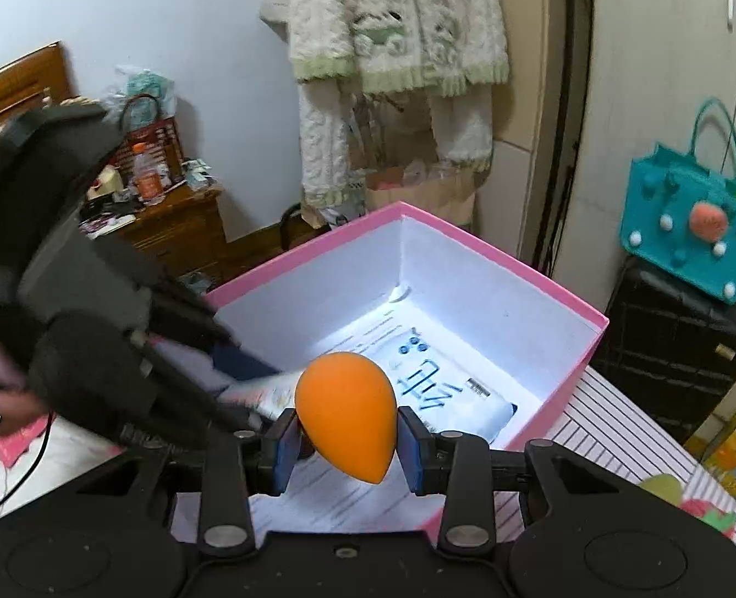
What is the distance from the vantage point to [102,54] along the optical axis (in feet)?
2.801

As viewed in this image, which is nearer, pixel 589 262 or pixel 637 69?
pixel 637 69

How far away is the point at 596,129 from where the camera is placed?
0.765 meters

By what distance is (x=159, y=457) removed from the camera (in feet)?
0.278

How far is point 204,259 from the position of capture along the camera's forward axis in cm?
106.4

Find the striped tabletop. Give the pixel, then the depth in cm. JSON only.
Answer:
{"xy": [621, 434], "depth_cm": 27.9}

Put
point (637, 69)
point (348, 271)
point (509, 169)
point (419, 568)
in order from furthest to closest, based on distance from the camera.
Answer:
point (509, 169)
point (637, 69)
point (348, 271)
point (419, 568)

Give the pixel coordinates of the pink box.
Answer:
(577, 374)

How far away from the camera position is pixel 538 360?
0.293 metres

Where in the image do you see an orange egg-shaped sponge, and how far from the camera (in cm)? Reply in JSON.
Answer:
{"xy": [346, 415], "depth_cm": 14.0}

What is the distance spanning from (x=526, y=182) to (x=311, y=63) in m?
0.702

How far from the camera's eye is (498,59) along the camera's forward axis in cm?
83.2

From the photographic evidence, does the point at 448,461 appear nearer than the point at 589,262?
Yes

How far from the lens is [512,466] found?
0.305 ft

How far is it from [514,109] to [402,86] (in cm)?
39.7

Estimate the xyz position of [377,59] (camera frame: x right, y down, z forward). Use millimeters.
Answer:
(25, -504, 757)

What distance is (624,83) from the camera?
65.6 centimetres

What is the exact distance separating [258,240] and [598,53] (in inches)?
52.34

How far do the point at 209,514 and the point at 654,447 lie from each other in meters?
0.348

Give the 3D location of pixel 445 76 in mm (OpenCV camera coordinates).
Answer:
(187, -527, 858)
